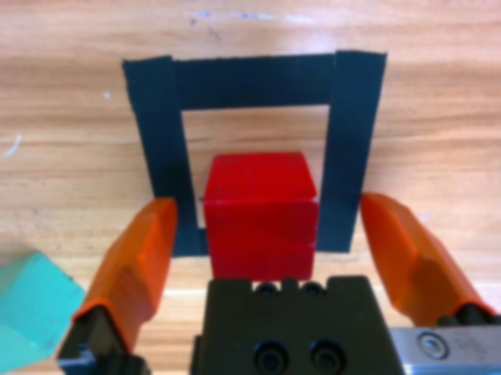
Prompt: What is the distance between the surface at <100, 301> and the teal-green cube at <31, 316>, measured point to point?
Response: 110 millimeters.

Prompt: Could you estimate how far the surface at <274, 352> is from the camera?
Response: 65 millimeters.

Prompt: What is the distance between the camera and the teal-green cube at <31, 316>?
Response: 154 millimeters.

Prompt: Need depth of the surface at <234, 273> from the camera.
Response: 119 millimeters.

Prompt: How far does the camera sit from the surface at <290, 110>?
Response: 129 millimeters.

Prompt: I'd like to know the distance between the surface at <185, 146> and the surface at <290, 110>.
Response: 48 millimeters.

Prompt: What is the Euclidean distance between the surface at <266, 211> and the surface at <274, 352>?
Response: 48 millimeters.

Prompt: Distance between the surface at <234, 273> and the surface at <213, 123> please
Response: 63 millimeters.

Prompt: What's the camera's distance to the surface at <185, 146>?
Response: 138 millimeters.

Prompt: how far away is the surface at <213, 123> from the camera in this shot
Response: 132 millimeters.

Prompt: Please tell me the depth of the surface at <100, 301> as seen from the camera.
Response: 79 millimeters.

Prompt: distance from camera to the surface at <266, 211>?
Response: 104 millimeters.

